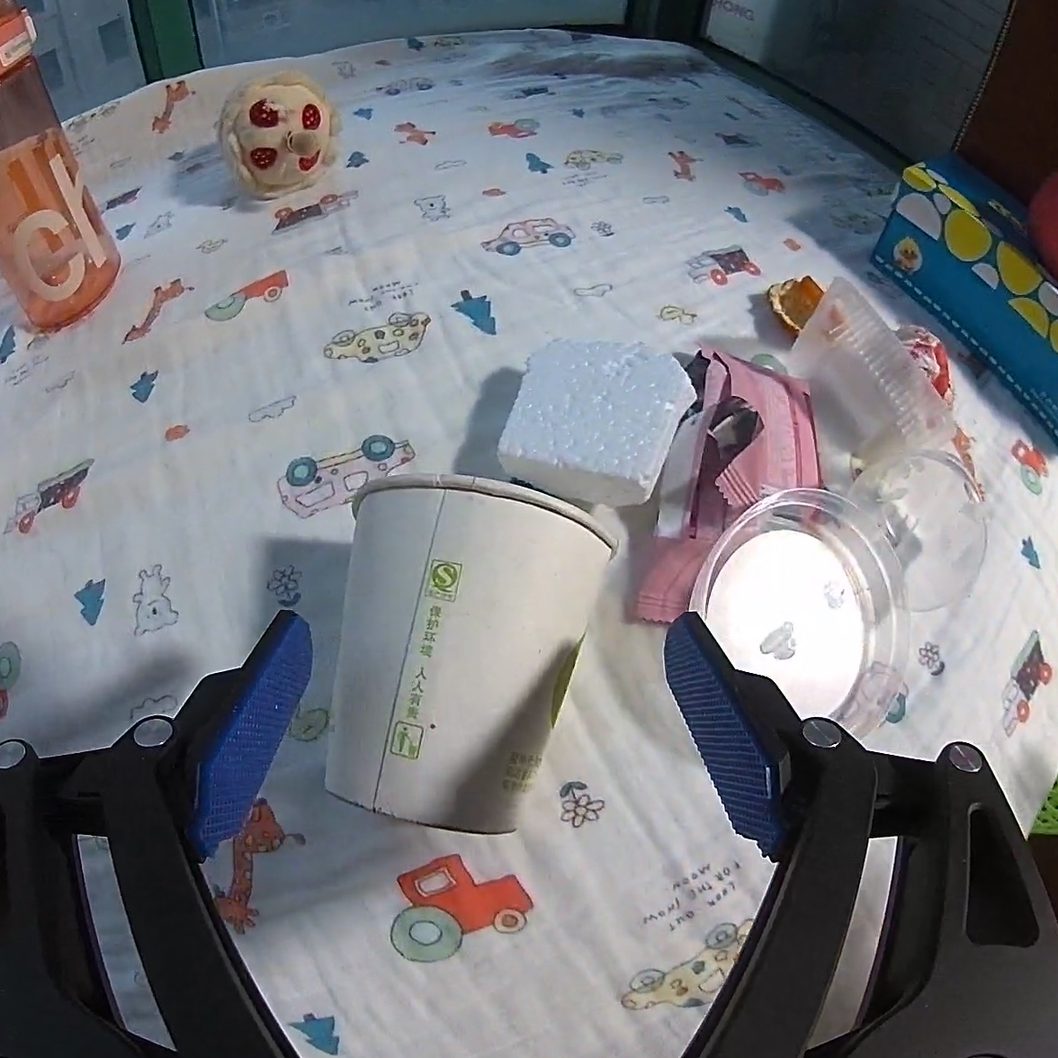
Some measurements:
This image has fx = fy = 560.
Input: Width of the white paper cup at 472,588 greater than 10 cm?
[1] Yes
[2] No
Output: 2
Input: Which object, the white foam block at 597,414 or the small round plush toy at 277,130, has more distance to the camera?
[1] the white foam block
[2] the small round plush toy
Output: 2
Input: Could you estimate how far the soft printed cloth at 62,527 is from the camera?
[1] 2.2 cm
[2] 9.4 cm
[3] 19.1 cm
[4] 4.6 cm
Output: 3
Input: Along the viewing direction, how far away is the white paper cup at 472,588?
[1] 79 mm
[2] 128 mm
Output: 2
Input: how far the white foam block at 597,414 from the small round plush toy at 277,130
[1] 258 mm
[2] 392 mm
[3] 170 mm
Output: 1
